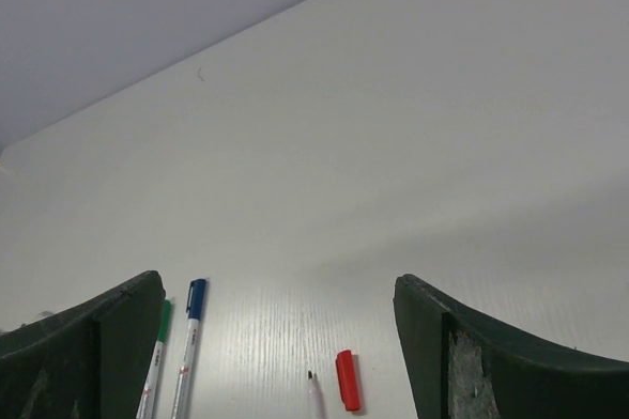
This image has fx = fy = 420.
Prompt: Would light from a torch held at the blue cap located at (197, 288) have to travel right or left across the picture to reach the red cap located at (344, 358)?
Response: right

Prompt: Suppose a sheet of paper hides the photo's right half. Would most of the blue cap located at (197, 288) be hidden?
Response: no

